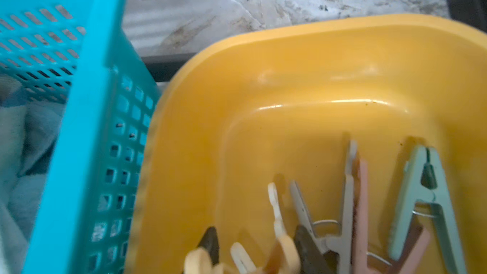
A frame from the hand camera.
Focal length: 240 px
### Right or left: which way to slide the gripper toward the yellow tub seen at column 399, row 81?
Horizontally, the yellow tub seen at column 399, row 81 is offset from the gripper to the right.

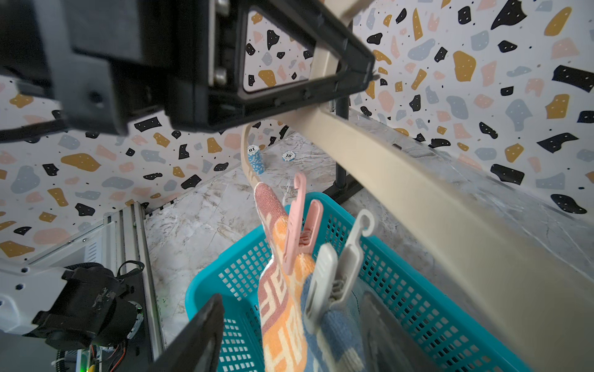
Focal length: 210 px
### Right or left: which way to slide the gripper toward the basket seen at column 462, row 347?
Horizontally, the basket seen at column 462, row 347 is offset from the gripper to the right.

